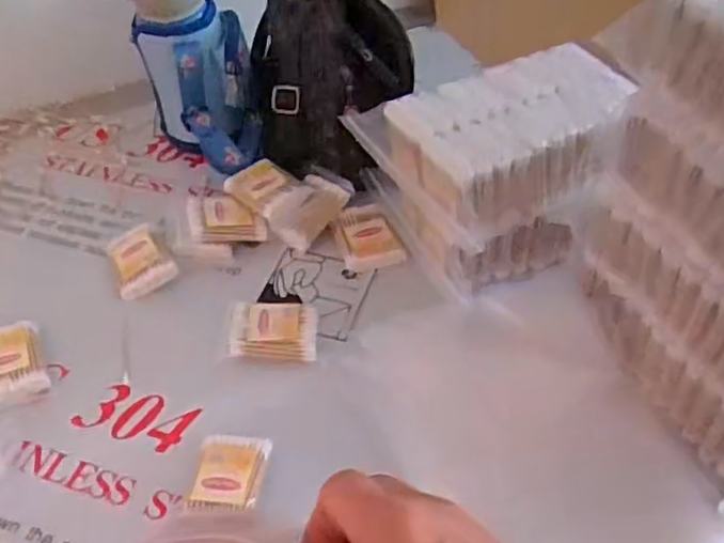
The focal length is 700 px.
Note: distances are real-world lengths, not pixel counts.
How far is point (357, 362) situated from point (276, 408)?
78 millimetres

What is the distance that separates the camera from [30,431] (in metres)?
0.558

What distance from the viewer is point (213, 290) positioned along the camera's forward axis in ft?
2.155

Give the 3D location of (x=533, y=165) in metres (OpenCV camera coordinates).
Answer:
(0.135, -0.084, 0.551)

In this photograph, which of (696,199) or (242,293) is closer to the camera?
(696,199)

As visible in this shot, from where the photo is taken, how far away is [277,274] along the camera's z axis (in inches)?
26.31

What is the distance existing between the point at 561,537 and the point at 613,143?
284 millimetres

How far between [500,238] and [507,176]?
76mm

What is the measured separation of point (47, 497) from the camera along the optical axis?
526 millimetres

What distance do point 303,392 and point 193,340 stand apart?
112 mm

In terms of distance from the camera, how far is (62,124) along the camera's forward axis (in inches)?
33.31

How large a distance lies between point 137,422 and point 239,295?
15.0 centimetres

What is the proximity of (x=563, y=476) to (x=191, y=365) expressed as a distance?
317mm

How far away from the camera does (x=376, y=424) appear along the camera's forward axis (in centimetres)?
57.8

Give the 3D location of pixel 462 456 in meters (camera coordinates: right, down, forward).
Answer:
(0.080, 0.147, 0.555)

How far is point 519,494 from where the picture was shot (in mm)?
531

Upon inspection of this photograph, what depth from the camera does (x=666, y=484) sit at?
49.6 cm

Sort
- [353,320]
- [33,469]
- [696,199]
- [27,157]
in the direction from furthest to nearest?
1. [27,157]
2. [353,320]
3. [33,469]
4. [696,199]

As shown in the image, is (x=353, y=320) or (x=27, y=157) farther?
(x=27, y=157)

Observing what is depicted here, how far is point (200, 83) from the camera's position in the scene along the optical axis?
704 millimetres

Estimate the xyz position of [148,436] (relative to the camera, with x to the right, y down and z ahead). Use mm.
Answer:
(-169, 131, 556)

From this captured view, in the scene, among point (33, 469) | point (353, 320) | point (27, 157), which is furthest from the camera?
point (27, 157)

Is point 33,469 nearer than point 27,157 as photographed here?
Yes
